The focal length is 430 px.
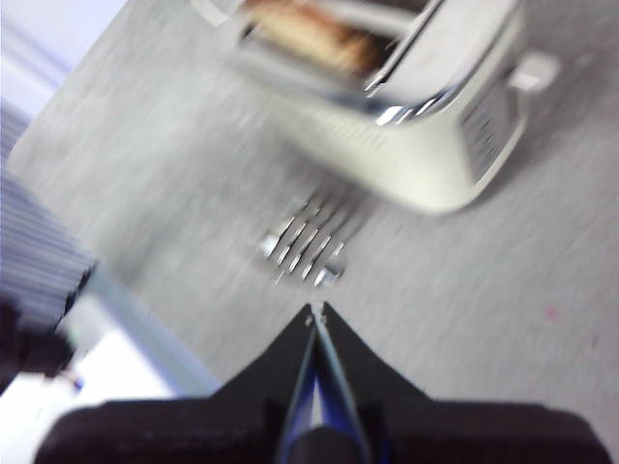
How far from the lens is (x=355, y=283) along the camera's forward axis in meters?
0.453

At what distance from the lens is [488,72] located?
301 mm

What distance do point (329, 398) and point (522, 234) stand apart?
1.155 feet

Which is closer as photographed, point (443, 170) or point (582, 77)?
point (443, 170)

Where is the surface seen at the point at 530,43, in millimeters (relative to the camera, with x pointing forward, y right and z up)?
(473, 230, 203)

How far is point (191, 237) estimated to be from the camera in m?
0.570

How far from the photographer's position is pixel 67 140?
772mm

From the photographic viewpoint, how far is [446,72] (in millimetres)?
288

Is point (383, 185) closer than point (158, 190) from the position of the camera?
Yes

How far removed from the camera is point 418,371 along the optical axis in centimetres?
39.7

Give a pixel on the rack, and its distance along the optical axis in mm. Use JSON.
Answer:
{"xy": [307, 244], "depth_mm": 494}

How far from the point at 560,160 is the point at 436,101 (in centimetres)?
19.8

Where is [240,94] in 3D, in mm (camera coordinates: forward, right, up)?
(636, -112, 198)

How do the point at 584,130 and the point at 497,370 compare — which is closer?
the point at 497,370

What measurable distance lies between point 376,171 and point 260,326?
8.38 inches

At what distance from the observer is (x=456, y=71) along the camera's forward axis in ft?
0.940

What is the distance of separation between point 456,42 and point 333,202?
241mm

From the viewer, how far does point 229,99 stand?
64.2cm
